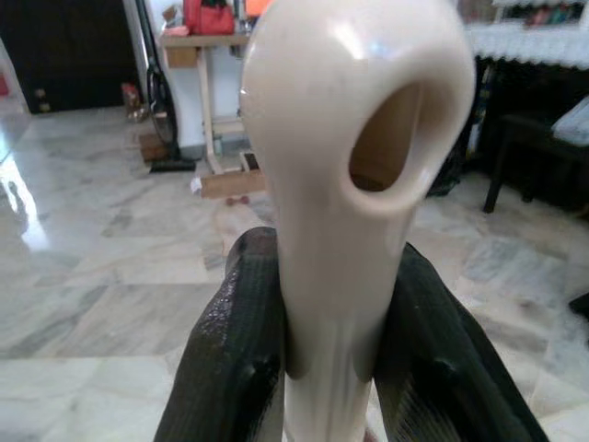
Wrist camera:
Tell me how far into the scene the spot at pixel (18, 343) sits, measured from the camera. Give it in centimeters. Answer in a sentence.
From where the picture was taken, the spot at pixel (18, 343) is about 102.6 cm away.
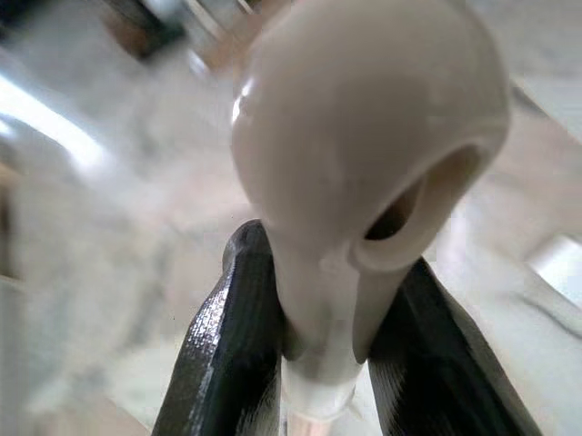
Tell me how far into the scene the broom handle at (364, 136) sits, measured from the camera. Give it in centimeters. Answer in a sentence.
From where the picture was taken, the broom handle at (364, 136) is about 6.1 cm away.
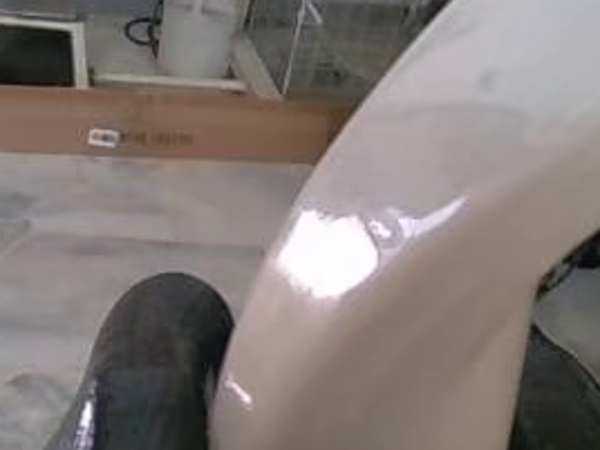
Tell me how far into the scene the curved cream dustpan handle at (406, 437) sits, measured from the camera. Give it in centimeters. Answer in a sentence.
From where the picture was taken, the curved cream dustpan handle at (406, 437) is about 5.8 cm away.
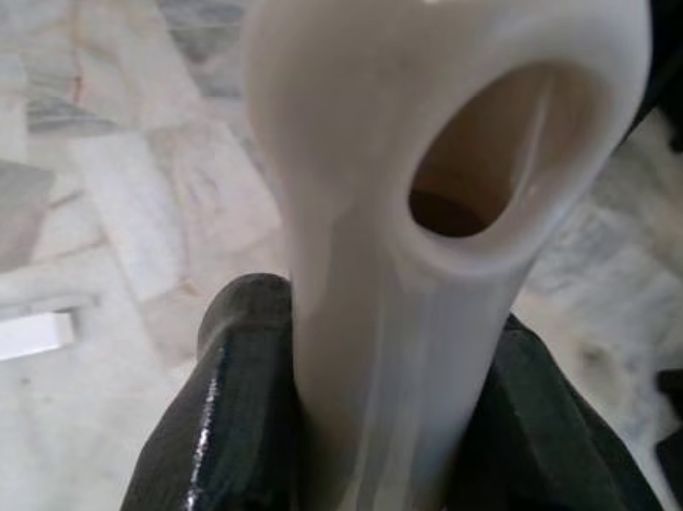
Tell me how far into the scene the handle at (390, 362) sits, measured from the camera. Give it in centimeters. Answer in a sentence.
From where the picture was taken, the handle at (390, 362) is about 5.9 cm away.
